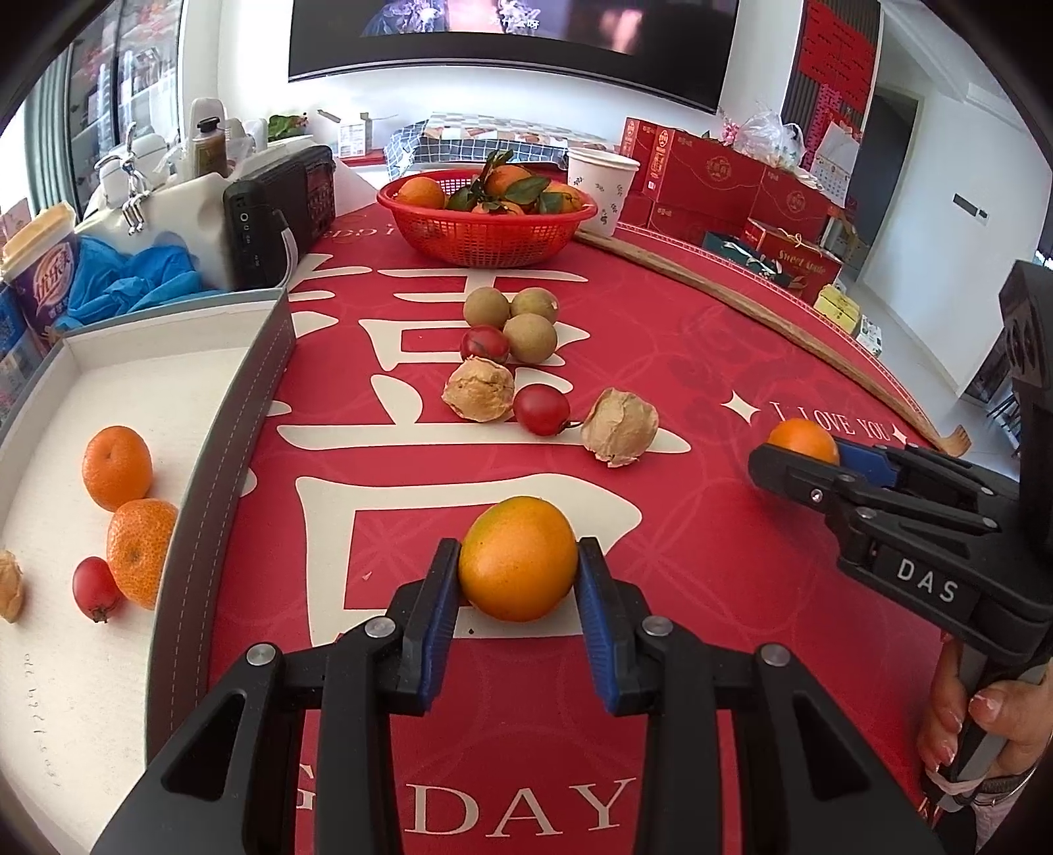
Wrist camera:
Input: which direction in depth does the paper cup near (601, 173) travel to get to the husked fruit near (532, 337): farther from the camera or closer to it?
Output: Closer
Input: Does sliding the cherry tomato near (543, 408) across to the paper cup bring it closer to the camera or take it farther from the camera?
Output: Farther
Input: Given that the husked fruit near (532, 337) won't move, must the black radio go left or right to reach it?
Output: Right
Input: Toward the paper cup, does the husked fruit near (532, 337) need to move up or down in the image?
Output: Up
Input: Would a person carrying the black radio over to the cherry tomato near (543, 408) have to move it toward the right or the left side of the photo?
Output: Right
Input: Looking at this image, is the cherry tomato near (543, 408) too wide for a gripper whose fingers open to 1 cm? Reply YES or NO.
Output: YES
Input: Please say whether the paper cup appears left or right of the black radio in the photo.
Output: Right
